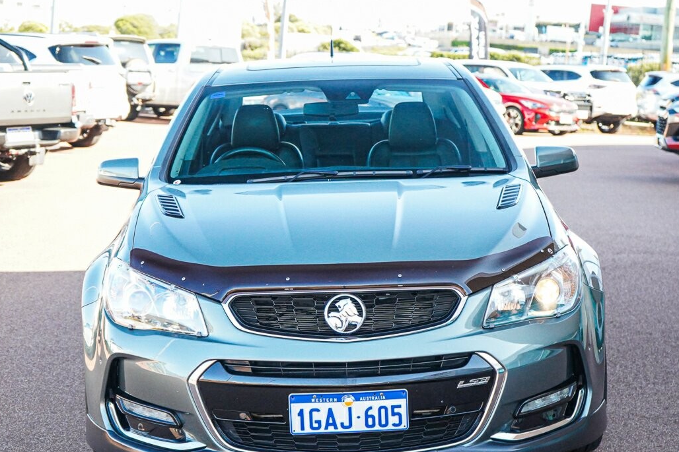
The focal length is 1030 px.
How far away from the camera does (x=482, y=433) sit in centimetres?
329

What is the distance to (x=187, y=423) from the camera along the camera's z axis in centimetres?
330

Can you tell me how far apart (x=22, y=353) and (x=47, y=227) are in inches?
175

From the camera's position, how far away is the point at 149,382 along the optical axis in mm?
3309

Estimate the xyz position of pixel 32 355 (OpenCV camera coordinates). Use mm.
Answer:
(-1610, 678, 5380)

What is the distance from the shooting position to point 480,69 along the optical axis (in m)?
25.2

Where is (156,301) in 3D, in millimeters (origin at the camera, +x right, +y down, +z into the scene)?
(-601, 247, 3369)

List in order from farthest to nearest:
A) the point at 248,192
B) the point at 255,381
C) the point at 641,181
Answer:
1. the point at 641,181
2. the point at 248,192
3. the point at 255,381

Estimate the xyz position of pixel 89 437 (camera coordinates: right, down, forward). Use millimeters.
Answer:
(-870, 738, 3571)

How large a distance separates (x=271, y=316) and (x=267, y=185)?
1.07 metres

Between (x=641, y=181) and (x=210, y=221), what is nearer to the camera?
(x=210, y=221)

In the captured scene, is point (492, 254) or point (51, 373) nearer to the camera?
point (492, 254)

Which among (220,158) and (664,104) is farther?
(664,104)

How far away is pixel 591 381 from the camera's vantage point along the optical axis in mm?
3446

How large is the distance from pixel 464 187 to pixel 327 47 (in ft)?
138

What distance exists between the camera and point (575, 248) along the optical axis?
3.76 metres

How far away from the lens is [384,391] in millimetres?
3184

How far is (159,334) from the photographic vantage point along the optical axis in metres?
3.32

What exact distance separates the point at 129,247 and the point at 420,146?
62.1 inches

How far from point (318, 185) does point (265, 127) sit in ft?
2.26

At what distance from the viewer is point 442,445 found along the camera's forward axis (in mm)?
3291

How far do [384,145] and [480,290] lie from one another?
1581 millimetres

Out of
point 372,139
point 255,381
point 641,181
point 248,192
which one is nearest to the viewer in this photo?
point 255,381
